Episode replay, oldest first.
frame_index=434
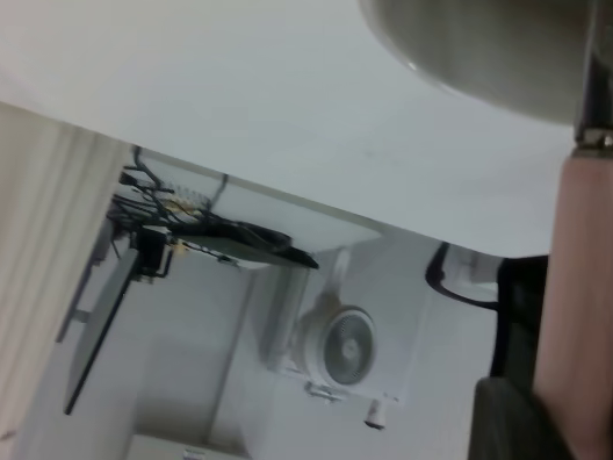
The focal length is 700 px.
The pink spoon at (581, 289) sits 11.0 centimetres from the camera.
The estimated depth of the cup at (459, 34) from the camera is 13.8 centimetres.
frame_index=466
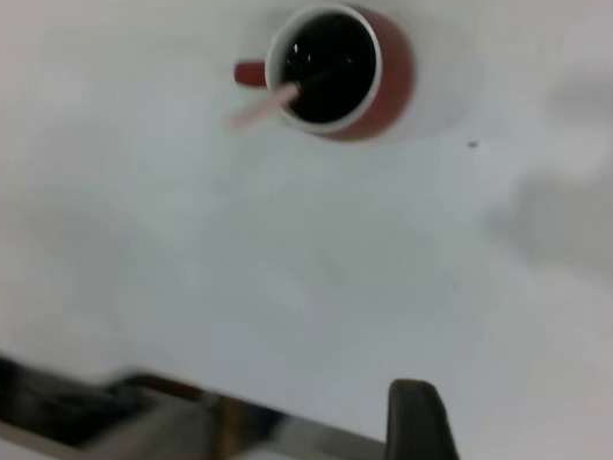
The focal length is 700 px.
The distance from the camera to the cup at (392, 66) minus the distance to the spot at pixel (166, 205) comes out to -12.7 centimetres.
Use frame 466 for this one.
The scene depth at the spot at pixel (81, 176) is 62.5 centimetres.
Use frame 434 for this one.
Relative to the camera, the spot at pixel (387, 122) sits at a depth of 42.1 centimetres.
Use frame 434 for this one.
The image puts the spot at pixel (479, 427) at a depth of 12.1 centimetres.
